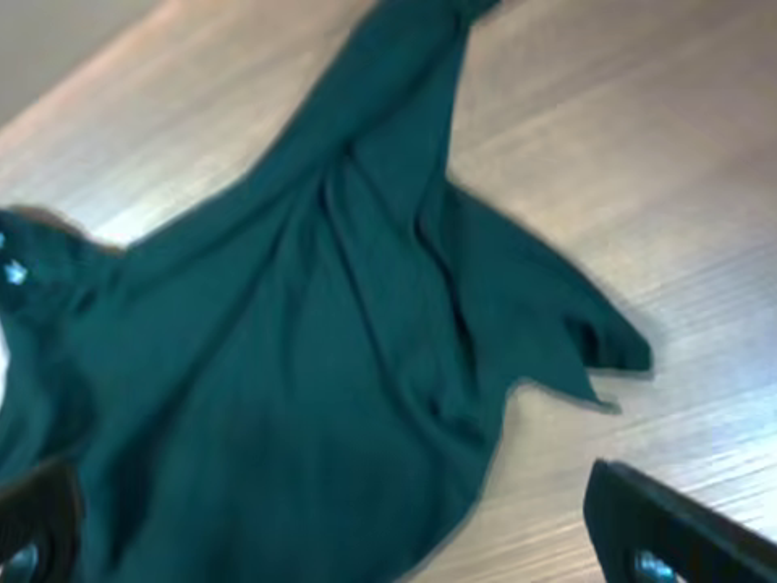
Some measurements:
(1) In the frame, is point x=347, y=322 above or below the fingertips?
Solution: Above.
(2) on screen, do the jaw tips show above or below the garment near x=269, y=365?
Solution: Below.
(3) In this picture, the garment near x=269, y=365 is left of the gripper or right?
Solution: Left.
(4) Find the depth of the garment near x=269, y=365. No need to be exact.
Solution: Approx. 415 mm.
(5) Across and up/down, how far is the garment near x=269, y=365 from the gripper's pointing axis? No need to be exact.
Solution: Left 61 mm; down 155 mm.
